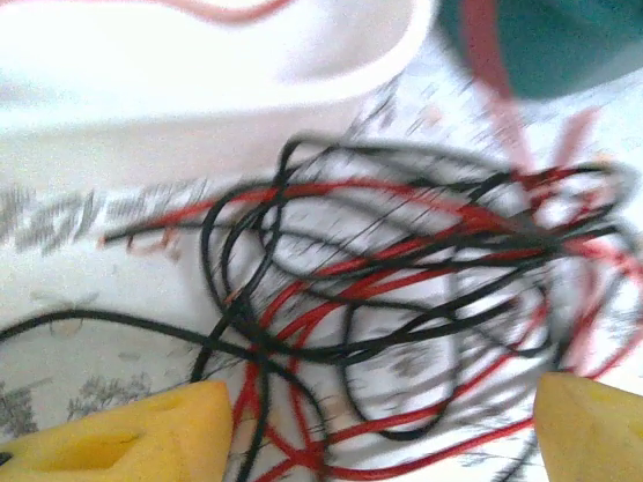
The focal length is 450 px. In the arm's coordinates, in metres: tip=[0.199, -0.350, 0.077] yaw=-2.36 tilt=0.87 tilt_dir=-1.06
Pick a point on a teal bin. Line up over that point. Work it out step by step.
Teal bin: pixel (582, 20)
Where the gripper would land: (323, 404)
Offset right in the image ≈ 0.074 m
Offset up in the image ≈ 0.125 m
Image right, in the arm's axes = (cos(yaw), sin(yaw)) = (cos(-2.36), sin(-2.36)) = (-0.710, -0.704)
Image up, in the arm's axes = (-sin(yaw), cos(yaw)) = (0.704, -0.710)
Move = offset right × image right + offset up × image up = 0.074 × (-0.710, -0.704) + 0.125 × (0.704, -0.710) = (0.035, -0.141) m
Target = tip + move = (0.199, -0.350) + (0.035, -0.141) = (0.234, -0.491) m
Length of the move = √(0.035² + (-0.141)²) = 0.145 m
Already lined up (within 0.02 m)? 0.145 ≥ 0.02, so no
